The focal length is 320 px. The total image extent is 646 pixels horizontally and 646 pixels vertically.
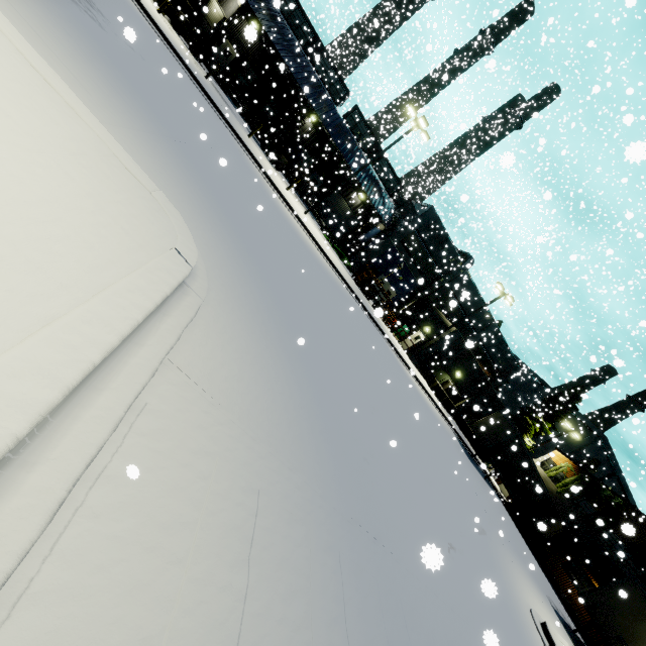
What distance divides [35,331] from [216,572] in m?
2.03

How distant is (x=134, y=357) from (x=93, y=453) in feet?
2.94

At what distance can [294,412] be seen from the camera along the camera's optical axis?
4.80 m

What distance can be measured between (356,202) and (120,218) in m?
37.7

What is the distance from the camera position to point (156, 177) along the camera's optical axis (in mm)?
5543

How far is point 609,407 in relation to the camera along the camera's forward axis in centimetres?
5572

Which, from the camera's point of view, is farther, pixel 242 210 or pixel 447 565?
pixel 242 210

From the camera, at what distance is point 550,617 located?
1433 centimetres

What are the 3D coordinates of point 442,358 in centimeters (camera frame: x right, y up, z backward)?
(1120, -335, -3023)

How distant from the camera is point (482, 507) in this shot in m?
16.3

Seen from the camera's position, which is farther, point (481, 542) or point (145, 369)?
point (481, 542)

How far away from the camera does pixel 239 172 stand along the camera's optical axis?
1274 cm

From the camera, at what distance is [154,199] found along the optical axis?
436 centimetres

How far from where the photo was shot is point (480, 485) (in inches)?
858

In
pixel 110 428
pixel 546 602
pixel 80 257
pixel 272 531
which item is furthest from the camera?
pixel 546 602

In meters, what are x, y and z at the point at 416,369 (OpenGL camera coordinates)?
(8.48, -4.26, -29.34)

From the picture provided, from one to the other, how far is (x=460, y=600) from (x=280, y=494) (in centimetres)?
543

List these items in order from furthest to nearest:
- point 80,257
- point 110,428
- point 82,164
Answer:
1. point 82,164
2. point 80,257
3. point 110,428

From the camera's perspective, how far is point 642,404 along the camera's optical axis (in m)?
53.8

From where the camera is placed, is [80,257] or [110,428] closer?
[110,428]

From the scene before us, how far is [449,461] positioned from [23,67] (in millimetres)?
18022

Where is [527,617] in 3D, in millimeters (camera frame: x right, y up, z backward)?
(6541, -9415, -10336)

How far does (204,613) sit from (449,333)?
96.3 ft
